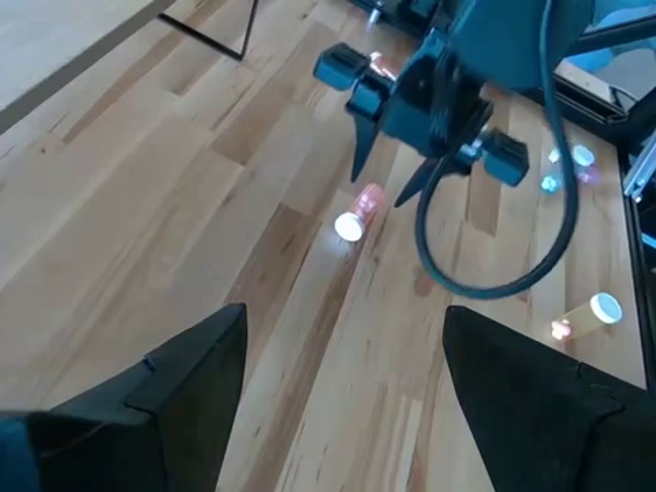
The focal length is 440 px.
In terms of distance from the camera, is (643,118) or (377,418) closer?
(377,418)

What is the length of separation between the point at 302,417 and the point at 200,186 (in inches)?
8.22

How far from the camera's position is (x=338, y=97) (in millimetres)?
512

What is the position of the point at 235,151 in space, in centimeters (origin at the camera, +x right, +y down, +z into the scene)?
(-8.8, -9.0, 41.8)

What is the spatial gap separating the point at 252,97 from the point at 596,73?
640mm

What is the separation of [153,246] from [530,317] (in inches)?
13.83

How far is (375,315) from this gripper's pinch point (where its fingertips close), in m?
0.27

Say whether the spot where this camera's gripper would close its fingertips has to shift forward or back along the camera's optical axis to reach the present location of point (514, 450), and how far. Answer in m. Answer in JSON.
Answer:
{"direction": "back", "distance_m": 0.031}

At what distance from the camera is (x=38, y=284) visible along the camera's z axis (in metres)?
0.29

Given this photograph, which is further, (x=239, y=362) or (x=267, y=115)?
(x=267, y=115)

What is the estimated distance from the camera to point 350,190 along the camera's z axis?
0.44m

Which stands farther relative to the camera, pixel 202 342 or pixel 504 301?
pixel 504 301

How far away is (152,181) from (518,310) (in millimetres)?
358

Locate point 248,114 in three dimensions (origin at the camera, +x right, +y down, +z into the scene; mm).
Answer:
(-82, -134, 449)

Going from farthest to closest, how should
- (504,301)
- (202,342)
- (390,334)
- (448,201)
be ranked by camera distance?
(448,201) → (504,301) → (390,334) → (202,342)

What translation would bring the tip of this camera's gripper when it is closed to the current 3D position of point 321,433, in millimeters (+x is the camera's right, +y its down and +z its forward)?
(-11, 111, 197)

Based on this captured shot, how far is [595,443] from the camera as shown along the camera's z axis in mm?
60

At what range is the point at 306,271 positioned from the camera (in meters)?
0.37

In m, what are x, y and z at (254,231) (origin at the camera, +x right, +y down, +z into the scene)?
(-0.063, -0.012, 0.377)

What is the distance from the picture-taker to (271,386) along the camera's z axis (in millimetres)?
312

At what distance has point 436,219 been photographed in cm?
46.1

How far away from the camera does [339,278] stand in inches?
15.01

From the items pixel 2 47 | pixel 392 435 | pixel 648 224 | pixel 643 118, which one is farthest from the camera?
pixel 648 224

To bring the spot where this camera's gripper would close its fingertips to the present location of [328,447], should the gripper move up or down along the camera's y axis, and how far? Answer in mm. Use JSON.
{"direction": "down", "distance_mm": 119}

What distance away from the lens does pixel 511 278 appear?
0.45 metres

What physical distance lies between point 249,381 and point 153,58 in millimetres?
341

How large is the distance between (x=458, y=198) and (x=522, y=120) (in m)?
0.22
